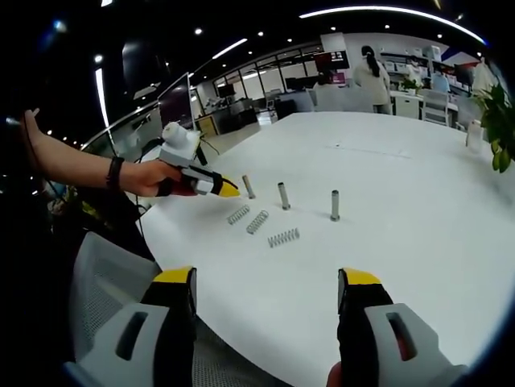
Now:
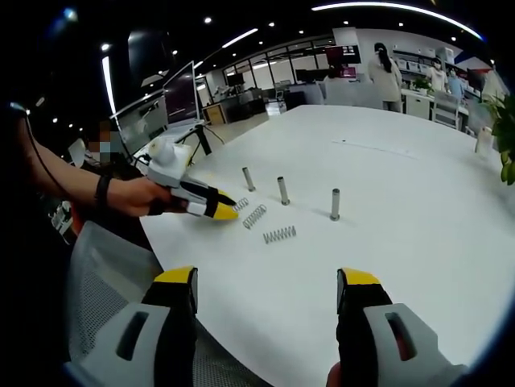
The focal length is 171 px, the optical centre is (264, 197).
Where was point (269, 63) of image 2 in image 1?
[259, 72]
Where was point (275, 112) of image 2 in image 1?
[266, 121]
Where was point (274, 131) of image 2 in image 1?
[270, 139]
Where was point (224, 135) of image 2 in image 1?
[218, 146]
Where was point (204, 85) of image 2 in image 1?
[195, 97]
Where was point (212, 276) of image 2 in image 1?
[219, 283]
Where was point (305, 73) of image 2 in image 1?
[295, 81]
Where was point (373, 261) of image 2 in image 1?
[376, 256]
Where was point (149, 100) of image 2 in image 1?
[141, 113]
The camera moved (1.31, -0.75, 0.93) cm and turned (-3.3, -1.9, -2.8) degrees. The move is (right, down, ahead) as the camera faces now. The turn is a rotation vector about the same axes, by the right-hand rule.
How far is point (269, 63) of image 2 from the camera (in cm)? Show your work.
Same point in image 1: (259, 72)
Lens distortion: too large to triangulate
Depth: about 447.2 cm
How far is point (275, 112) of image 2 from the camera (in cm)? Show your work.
Same point in image 1: (266, 121)
Lens distortion: too large to triangulate
Depth: about 445.0 cm
